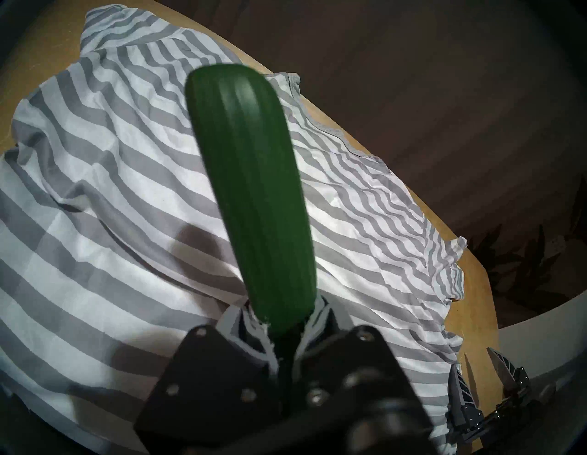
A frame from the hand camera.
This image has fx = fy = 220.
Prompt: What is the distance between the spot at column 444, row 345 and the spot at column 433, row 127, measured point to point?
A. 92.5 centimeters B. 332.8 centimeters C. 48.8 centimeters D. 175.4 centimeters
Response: A

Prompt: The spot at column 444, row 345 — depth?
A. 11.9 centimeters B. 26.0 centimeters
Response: B

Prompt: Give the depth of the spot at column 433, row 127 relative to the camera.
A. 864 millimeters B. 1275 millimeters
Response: A

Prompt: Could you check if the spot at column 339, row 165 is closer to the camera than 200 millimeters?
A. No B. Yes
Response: A

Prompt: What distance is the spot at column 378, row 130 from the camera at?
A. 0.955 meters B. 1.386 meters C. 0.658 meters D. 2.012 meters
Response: A

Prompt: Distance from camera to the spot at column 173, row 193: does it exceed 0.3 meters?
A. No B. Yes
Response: A

